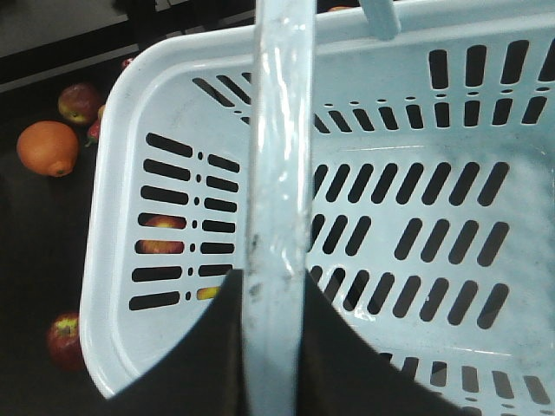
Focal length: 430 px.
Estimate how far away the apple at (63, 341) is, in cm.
51.3
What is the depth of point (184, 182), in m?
0.299
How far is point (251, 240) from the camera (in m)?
0.085
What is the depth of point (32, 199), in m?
0.746
